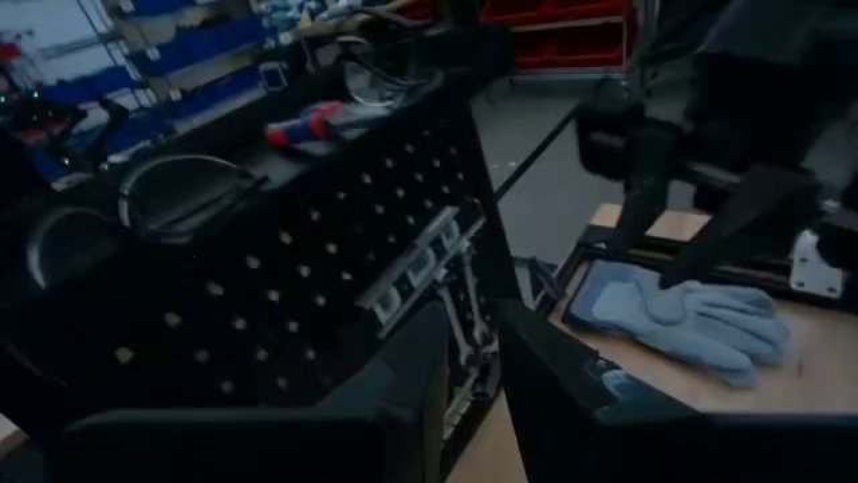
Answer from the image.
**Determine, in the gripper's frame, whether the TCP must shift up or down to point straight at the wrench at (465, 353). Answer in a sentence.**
To aim directly at the wrench at (465, 353), the end effector must shift, in its own frame, down.

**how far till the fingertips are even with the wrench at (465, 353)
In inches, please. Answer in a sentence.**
The approach-axis offset between the TCP and the wrench at (465, 353) is 13.7 inches.

